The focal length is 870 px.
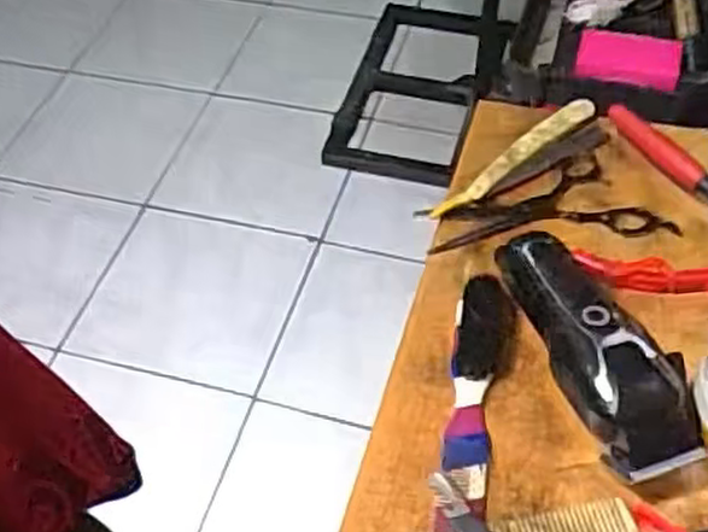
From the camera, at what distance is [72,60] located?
2228 mm

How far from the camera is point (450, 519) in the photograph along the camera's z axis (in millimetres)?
430

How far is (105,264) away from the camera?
5.862ft

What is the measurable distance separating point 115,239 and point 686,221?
4.666 feet

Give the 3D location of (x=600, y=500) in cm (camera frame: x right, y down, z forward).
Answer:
(12.3, 11.7, 43.7)

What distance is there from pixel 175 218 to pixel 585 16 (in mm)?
959

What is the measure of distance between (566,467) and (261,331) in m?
1.323

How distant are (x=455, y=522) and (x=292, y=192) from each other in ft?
5.950

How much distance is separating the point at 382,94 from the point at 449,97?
15.8 centimetres

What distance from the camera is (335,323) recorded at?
1714mm

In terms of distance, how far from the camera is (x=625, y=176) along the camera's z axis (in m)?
0.594

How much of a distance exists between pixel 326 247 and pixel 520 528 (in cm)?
135.1

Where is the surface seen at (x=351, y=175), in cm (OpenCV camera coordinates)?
(-0.6, -19.5, 189.3)

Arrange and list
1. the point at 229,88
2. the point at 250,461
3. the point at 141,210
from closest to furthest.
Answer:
the point at 250,461 → the point at 141,210 → the point at 229,88

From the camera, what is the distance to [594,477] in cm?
44.9

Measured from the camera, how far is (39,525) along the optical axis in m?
0.324

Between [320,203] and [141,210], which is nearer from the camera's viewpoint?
[141,210]

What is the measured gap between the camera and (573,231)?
0.563 m

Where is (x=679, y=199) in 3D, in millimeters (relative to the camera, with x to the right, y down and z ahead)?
(209, -42, 567)

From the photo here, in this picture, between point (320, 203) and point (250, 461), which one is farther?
point (320, 203)

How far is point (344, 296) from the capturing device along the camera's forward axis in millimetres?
1725

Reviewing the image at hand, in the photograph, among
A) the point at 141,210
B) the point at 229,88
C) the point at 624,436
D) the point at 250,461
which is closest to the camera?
the point at 624,436

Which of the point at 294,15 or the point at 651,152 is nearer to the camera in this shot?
the point at 651,152
